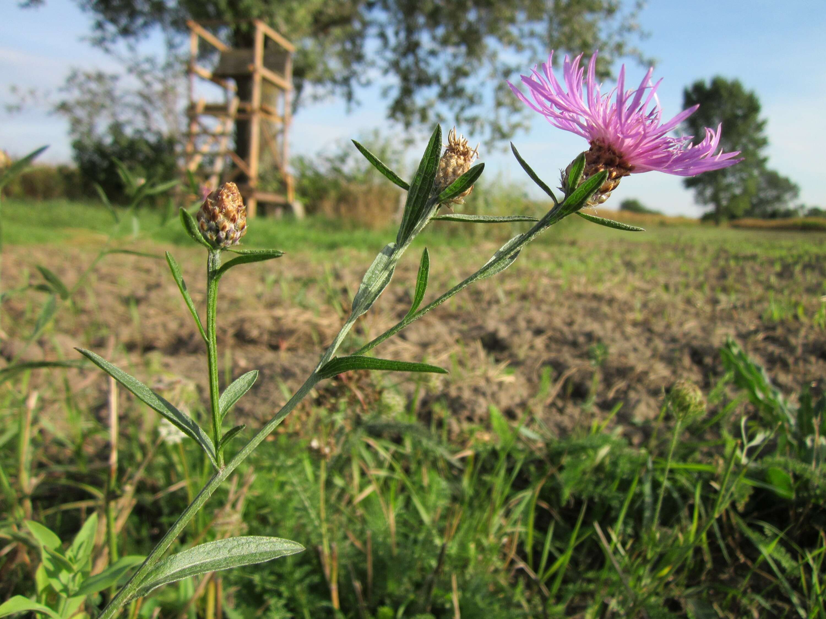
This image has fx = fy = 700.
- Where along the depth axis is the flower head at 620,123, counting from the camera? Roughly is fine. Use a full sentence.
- Relative to the camera, the flower head at 620,123 sits at a depth of 14 cm.
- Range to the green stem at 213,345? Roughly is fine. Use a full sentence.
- The green stem at 213,345 is at a depth of 13 cm.
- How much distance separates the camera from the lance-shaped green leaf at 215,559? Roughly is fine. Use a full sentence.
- The distance from the camera to the lance-shaped green leaf at 215,559 is 13 cm.
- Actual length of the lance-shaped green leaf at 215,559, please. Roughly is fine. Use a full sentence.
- The length of the lance-shaped green leaf at 215,559 is about 3 cm.
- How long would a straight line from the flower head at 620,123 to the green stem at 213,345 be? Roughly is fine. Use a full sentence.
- distance from the flower head at 620,123 to the green stem at 213,345 is roughly 9 cm
